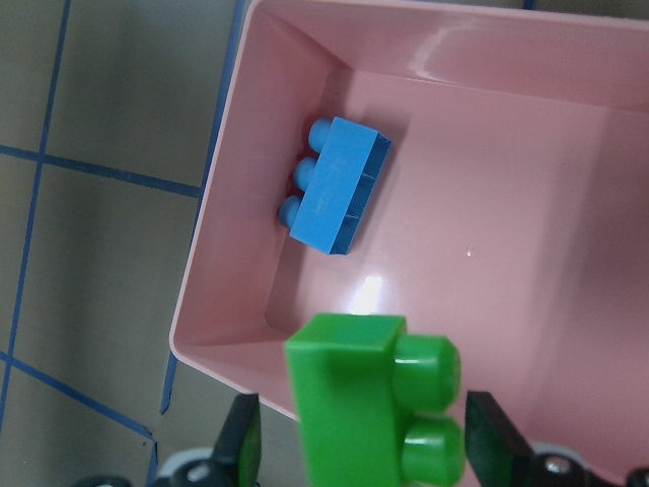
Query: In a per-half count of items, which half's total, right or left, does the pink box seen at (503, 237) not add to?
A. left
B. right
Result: A. left
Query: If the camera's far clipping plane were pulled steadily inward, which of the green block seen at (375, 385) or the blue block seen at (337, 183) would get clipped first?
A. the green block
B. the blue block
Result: B. the blue block
